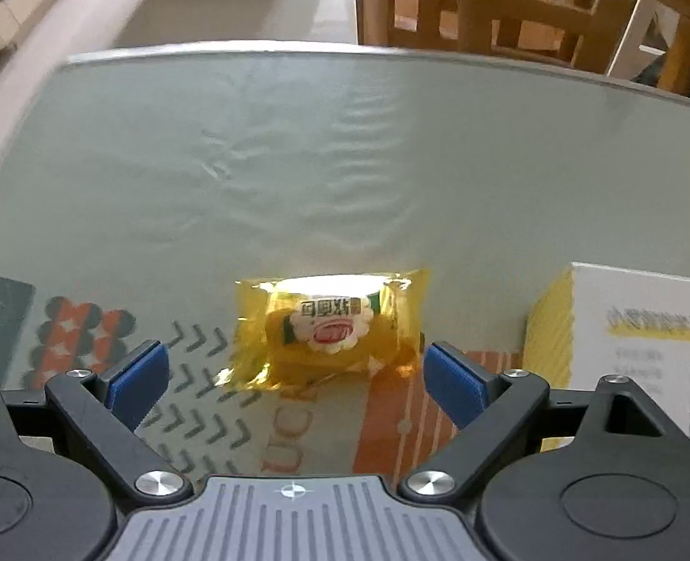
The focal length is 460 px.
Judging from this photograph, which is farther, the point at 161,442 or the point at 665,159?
the point at 665,159

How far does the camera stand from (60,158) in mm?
332

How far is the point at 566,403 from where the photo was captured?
0.09 meters

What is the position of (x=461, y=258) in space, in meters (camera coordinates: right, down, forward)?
(0.072, -0.012, 0.280)

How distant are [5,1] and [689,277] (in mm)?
2466

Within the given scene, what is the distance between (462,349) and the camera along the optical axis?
260 millimetres

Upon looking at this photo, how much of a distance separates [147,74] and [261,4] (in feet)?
4.71

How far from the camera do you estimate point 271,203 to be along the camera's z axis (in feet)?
0.99

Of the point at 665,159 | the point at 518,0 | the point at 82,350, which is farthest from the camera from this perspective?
the point at 518,0

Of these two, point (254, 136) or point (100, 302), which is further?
point (254, 136)

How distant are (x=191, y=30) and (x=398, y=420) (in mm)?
1700

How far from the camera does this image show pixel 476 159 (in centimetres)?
30.6

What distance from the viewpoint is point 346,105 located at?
330 mm

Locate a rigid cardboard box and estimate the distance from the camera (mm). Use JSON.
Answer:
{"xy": [665, 334], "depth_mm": 182}

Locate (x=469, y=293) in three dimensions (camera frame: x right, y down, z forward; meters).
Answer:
(0.075, 0.008, 0.272)

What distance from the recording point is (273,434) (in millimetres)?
248

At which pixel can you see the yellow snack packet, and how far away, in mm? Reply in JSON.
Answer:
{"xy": [330, 331], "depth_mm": 231}

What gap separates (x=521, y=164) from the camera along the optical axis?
30.3 cm

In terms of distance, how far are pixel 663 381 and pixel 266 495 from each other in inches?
7.79
